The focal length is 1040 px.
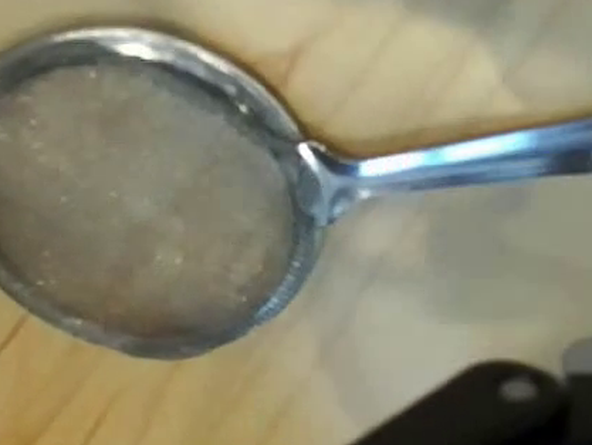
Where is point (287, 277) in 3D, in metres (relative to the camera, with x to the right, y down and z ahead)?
(-0.001, 0.012, 0.232)

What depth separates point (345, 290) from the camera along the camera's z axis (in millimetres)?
237

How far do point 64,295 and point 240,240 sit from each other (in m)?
0.041

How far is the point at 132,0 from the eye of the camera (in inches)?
8.14

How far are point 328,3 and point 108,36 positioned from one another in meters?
0.042

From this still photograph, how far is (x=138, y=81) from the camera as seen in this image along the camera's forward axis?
0.698 ft

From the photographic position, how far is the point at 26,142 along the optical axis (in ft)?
0.730

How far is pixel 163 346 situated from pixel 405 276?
5.7 cm

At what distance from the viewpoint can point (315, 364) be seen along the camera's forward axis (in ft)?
0.814

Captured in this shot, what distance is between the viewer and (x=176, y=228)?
229 millimetres

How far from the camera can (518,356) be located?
9.50 inches

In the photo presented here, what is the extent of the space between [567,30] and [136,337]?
11.7 cm

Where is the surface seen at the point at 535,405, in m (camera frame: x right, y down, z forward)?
(0.027, 0.021, 0.115)

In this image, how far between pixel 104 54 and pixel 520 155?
0.084 meters

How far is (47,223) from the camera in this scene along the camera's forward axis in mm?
232

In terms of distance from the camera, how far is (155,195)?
0.739 ft

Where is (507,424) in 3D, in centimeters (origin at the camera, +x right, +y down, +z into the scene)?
(2.3, 2.2, 11.2)
